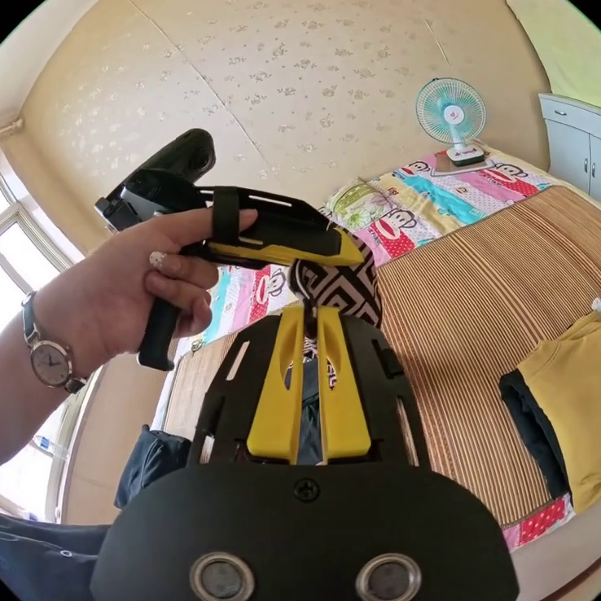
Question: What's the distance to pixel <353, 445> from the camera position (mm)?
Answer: The camera is 57 millimeters from pixel <353, 445>.

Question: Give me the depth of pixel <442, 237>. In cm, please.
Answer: It's about 67.3 centimeters away.

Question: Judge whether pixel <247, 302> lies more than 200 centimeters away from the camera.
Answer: Nope.

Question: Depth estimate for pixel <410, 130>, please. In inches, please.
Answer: About 40.1 inches.

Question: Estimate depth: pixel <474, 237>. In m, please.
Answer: Depth: 0.597 meters.

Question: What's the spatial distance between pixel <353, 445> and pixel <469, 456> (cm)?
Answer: Just about 44.9 centimeters.

